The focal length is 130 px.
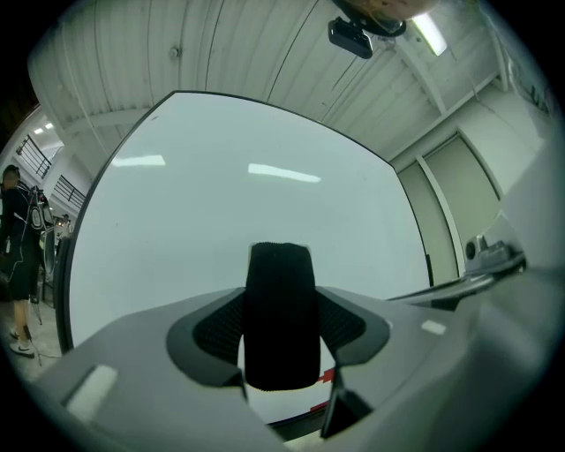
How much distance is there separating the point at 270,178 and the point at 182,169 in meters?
0.17

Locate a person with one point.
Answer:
(18,238)

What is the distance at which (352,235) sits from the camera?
292mm

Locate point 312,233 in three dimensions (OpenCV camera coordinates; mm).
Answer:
(58, 16, 252)

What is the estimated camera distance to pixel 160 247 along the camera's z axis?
0.15 m

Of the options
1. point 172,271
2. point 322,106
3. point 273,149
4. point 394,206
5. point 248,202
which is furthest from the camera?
point 322,106

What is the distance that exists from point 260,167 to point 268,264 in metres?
0.23

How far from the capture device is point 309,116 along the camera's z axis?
4.262 feet

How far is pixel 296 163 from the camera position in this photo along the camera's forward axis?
0.31 m

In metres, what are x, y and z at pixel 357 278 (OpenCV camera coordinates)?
(0.163, 0.115, 0.255)

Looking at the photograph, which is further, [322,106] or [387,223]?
[322,106]

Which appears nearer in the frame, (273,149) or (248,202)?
(248,202)

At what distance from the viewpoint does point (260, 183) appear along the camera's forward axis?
0.819 feet

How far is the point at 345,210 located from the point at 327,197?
0.190 feet

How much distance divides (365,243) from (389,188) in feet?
1.25

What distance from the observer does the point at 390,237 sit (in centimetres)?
35.5

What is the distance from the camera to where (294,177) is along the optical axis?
288mm

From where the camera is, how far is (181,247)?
16.2 cm
